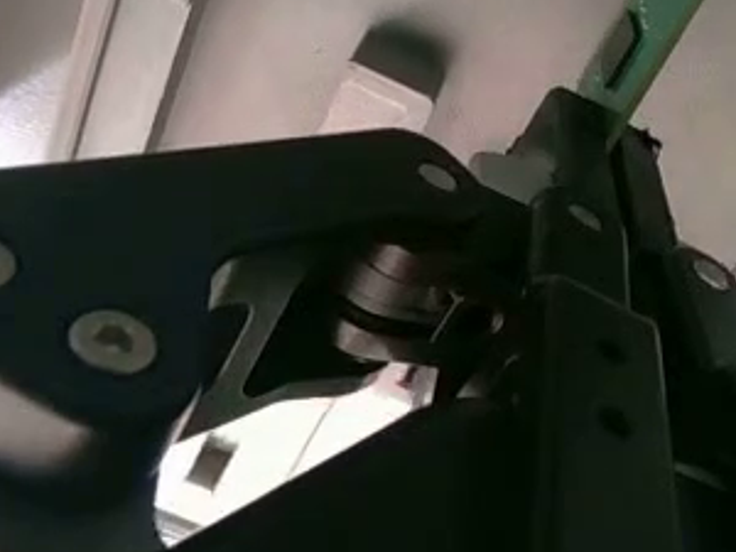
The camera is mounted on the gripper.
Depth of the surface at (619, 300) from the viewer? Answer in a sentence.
The camera is 4.2 inches from the surface at (619, 300).
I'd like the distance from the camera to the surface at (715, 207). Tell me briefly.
Depth: 7.5 inches.
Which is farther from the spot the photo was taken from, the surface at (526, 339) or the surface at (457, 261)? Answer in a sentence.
I think the surface at (457, 261).
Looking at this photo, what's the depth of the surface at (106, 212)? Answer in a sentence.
That's 3.6 inches.
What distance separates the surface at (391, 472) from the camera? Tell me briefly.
3.2 inches.
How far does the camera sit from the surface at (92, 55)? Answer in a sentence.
Its depth is about 7.3 inches.
